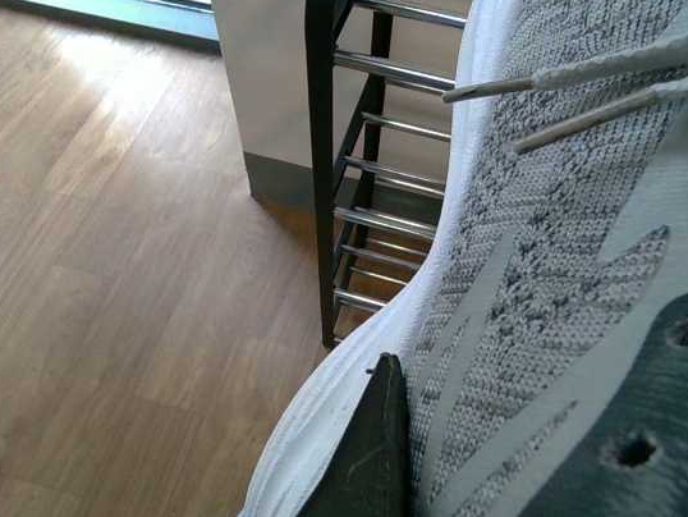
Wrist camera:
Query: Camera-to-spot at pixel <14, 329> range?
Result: 27.8 in
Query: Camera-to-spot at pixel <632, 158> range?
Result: 2.8 in
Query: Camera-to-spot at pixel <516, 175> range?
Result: 3.4 in
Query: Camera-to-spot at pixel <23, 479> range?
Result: 24.3 in
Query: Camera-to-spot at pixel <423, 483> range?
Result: 2.8 in
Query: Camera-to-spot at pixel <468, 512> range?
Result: 2.4 in
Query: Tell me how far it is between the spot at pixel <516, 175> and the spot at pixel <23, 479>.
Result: 28.7 in
